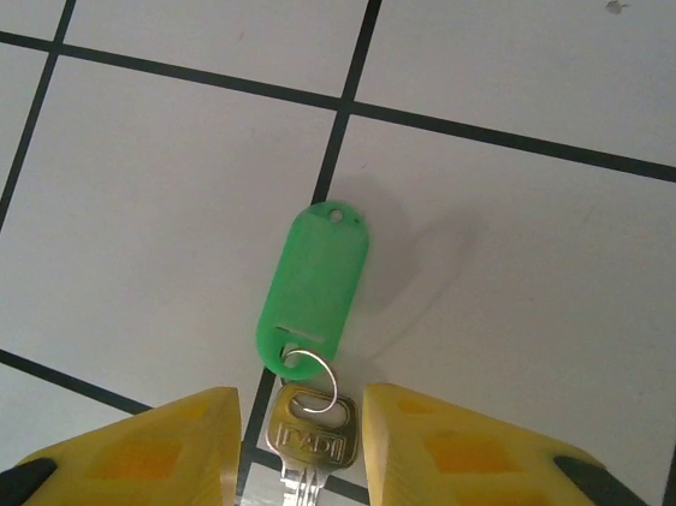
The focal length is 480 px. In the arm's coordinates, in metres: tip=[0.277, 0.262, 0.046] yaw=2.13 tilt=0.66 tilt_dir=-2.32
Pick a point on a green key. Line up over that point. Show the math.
Green key: pixel (313, 286)
Where the gripper would land: (324, 385)
Error right in the image ≈ -0.002 m
Error up in the image ≈ 0.026 m
Image right, in the arm's axes = (cos(yaw), sin(yaw)) = (cos(2.13), sin(2.13)) = (-0.531, 0.848)
Image up, in the arm's axes = (-sin(yaw), cos(yaw)) = (-0.848, -0.531)
Move = error right × image right + error up × image up = -0.002 × (-0.531, 0.848) + 0.026 × (-0.848, -0.531) = (-0.021, -0.016) m
New position = tip + move = (0.277, 0.262) + (-0.021, -0.016) = (0.256, 0.246) m
Length of the move = √((-0.021)² + (-0.016)²) = 0.026 m
Lined up already (within 0.02 m)? 0.026 ≥ 0.02, so no
